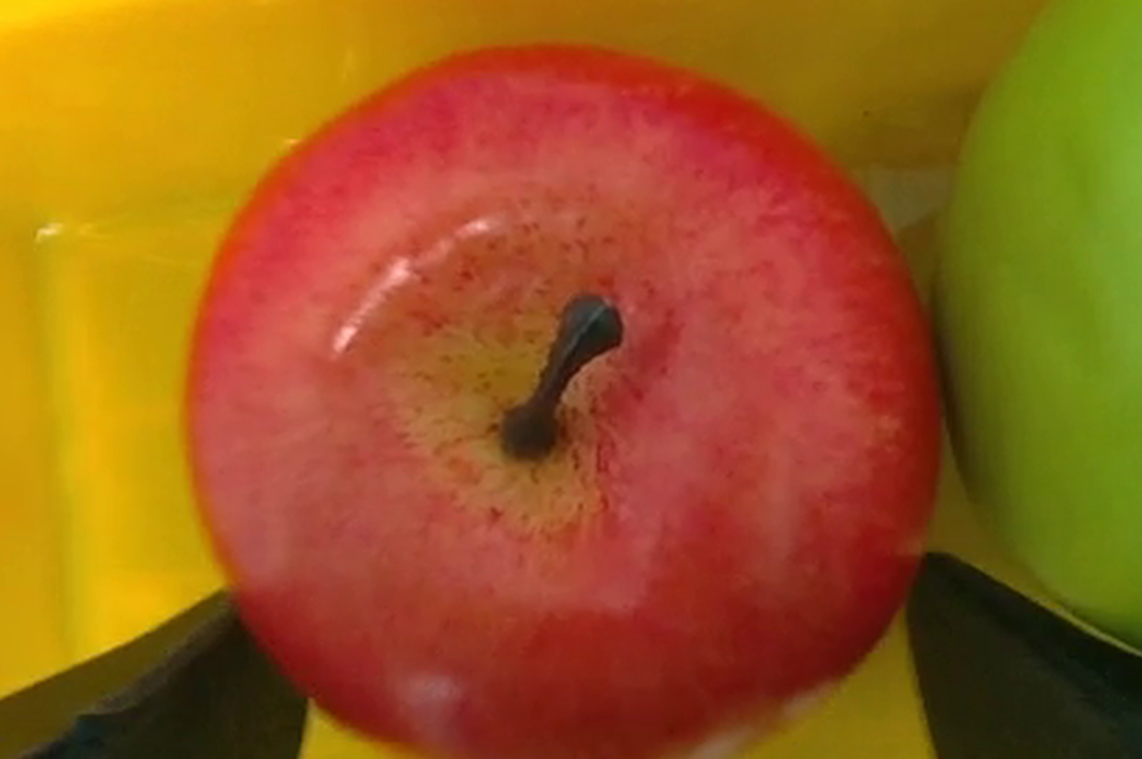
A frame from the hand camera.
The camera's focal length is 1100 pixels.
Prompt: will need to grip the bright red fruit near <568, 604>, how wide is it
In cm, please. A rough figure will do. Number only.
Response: 7

